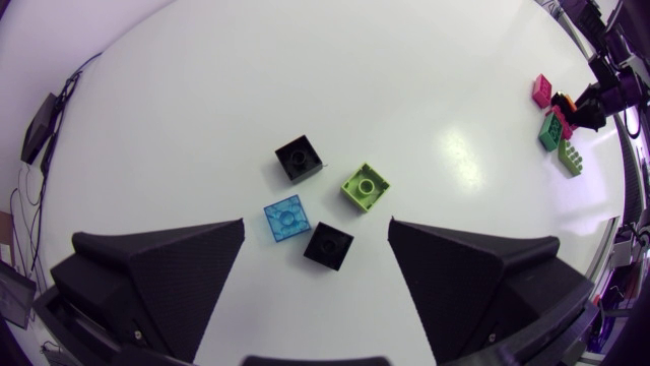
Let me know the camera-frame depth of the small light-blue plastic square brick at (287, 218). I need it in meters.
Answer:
0.188 meters
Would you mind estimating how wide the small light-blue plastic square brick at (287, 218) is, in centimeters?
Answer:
3.2 centimeters
